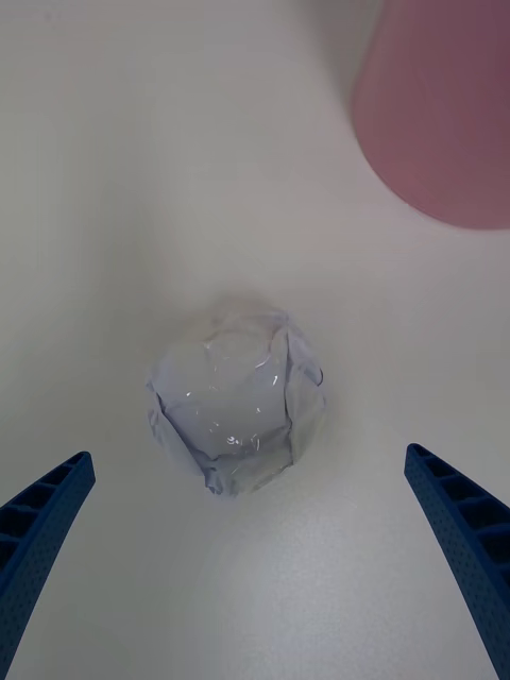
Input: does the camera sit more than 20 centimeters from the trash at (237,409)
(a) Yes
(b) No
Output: b
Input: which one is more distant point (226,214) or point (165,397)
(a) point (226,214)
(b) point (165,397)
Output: a
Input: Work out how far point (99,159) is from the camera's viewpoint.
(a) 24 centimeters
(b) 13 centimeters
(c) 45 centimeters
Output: a
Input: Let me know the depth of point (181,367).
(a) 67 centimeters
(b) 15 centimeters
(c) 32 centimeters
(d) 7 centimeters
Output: b
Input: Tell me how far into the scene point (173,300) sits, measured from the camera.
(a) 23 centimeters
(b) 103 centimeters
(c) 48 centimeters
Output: a
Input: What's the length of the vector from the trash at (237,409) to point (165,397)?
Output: 3 centimeters
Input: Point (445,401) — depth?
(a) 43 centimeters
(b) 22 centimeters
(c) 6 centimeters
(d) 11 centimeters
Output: b
